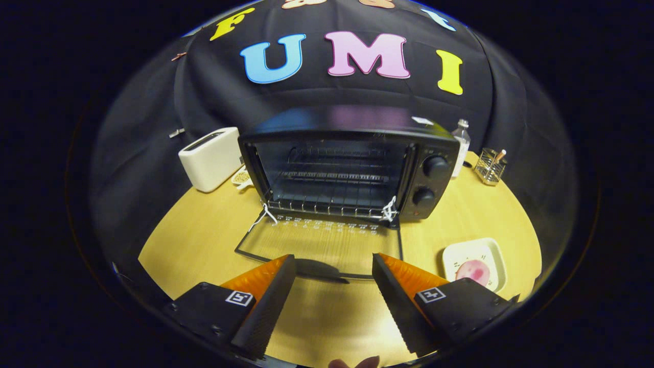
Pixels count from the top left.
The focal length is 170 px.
The spot at pixel (292, 251) is how far from the table located at (194, 240)?
a. 25.5 cm
b. 53.5 cm
a.
Compare the depth of the spot at pixel (292, 251) and the spot at pixel (441, 201); which is closer to the camera?
a. the spot at pixel (292, 251)
b. the spot at pixel (441, 201)
a.
For this image, is the camera closer to the spot at pixel (395, 245) or not, when compared with the spot at pixel (444, 202)?
a. Yes
b. No
a.
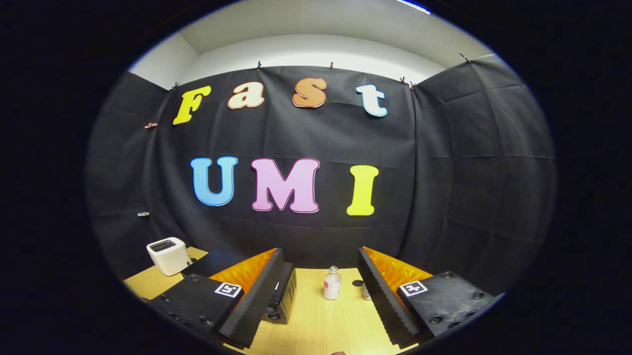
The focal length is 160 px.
The spot at pixel (214, 89) is how far from the spot at pixel (377, 89)?
a. 99.0 cm
b. 208.8 cm
a.
Compare the depth of the spot at pixel (357, 148) and the spot at pixel (383, 258); which is closer to the camera?
a. the spot at pixel (357, 148)
b. the spot at pixel (383, 258)
b.
